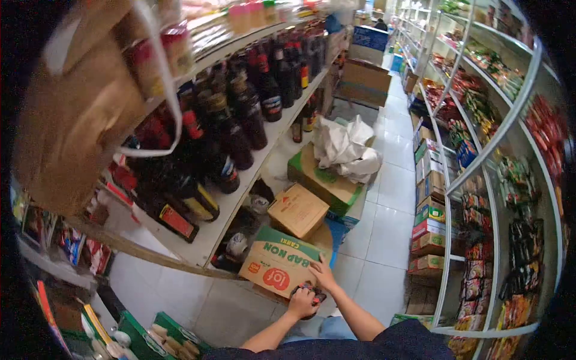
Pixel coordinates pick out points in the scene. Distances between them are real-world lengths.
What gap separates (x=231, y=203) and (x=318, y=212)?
0.325 m

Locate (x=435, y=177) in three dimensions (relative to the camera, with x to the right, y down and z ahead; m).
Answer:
(1.132, -0.031, 1.152)

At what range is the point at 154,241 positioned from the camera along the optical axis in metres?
0.457

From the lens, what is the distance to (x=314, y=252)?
0.606 m

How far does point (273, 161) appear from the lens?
102.6cm

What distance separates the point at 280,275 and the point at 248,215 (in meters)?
0.322

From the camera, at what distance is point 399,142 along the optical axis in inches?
84.79

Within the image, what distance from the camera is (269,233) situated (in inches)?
27.58

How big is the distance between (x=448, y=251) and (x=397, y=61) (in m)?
3.135

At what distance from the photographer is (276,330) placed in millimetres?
381

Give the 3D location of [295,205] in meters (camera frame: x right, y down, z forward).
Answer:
(0.007, 0.094, 0.717)

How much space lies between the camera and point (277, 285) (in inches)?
21.79

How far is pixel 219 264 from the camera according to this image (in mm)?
581

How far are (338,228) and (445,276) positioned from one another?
2.311 feet

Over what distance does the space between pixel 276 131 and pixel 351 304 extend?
62.6 cm

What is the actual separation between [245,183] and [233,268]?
1.067ft

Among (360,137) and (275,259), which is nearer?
(275,259)

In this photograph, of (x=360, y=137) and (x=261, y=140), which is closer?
(x=261, y=140)

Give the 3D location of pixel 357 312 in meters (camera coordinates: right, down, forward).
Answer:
(0.162, 0.329, 0.359)

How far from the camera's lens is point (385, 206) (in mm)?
1478
